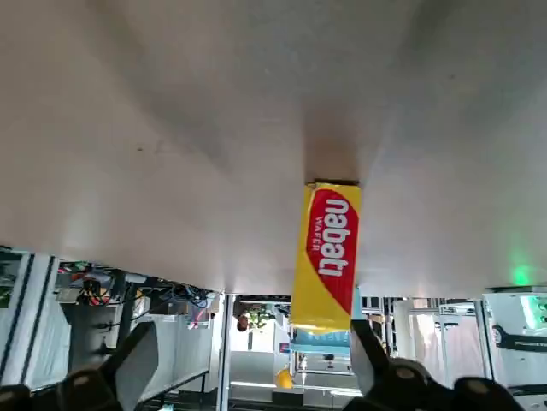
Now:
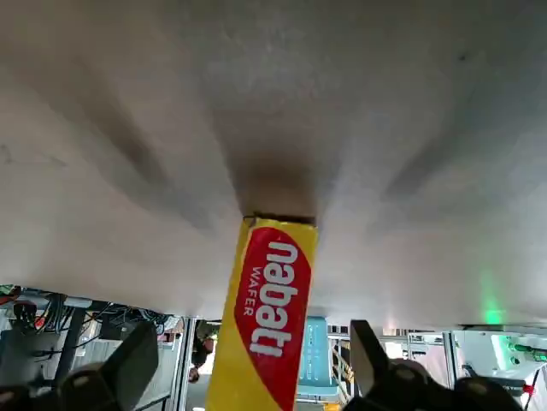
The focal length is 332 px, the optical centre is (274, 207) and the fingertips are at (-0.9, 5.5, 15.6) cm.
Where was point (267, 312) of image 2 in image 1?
[329, 248]
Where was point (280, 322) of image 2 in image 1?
[339, 253]
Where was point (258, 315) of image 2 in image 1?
[323, 250]
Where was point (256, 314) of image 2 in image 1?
[321, 249]
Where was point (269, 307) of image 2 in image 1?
[330, 244]
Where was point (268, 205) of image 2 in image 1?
[323, 172]
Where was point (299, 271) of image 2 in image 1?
[350, 218]
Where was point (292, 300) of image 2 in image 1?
[346, 239]
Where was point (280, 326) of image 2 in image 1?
[339, 256]
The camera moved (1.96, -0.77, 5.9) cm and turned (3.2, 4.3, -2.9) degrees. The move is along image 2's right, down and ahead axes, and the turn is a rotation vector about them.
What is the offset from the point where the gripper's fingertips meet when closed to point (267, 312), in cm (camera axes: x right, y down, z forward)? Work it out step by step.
Same point in image 1: (329, 248)
Lens distortion: small
Without the rotation = (329, 248) rotated by (-3.2, -4.3, 2.9) degrees = (301, 269)
Parallax in y = 269 - 312 = -43 px
Pixels from centre = 269 - 207 = 62 px
Depth = (focal length × move down - pixels from centre × move ahead) / parallax = (332 × (-0.77) - 62 × 5.9) / (-43) = (-255.64 - 365.8) / (-43) = -621.44 / (-43) = 14.5 cm
Right of the camera = (x - centre x) × depth / focal length = (267 - 274) × 14.5 / 332 = -0.3 cm
Down from the camera = (y - centre y) × depth / focal length = (312 - 207) × 14.5 / 332 = 4.6 cm
From the fingertips = (right, down, depth) - fingertips = (-0.3, 4.6, 14.5) - (-0.9, 5.5, 15.6) = (0.6, -0.9, -1.1) cm
Would closing now pinch that exact spot? yes
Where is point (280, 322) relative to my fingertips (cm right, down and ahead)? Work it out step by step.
Same point in image 1: (339, 253)
Lens distortion: small
Without the rotation = (339, 253) rotated by (-3.2, -4.3, 2.9) degrees = (311, 274)
Parallax in y = 274 - 322 = -48 px
Pixels from centre = 274 - 207 = 67 px
Depth = (focal length × move down - pixels from centre × move ahead) / parallax = (332 × (-0.77) - 67 × 5.9) / (-48) = (-255.64 - 395.3) / (-48) = -650.94 / (-48) = 13.6 cm
Right of the camera = (x - centre x) × depth / focal length = (280 - 274) × 13.6 / 332 = 0.2 cm
Down from the camera = (y - centre y) × depth / focal length = (322 - 207) × 13.6 / 332 = 4.7 cm
From the fingertips = (right, down, depth) - fingertips = (0.2, 4.7, 13.6) - (-0.9, 5.5, 15.6) = (1.1, -0.8, -2.0) cm
Would closing now pinch that exact spot? yes
